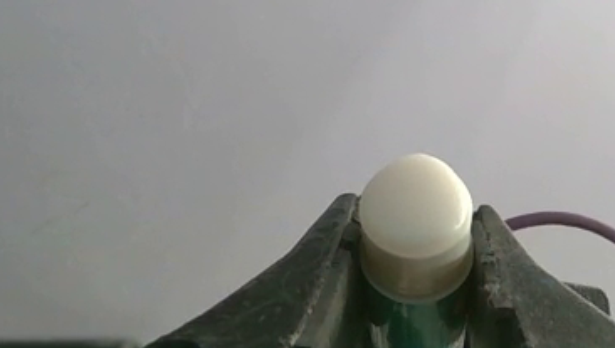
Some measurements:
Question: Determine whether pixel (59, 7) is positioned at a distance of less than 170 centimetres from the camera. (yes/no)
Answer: yes

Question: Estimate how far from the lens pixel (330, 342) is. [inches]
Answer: 3.7 inches

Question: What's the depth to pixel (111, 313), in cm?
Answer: 83.5 centimetres

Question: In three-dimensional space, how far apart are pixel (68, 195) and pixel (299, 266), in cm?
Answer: 75.7 centimetres

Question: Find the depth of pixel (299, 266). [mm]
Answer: 104 millimetres

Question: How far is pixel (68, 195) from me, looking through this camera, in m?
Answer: 0.820 metres

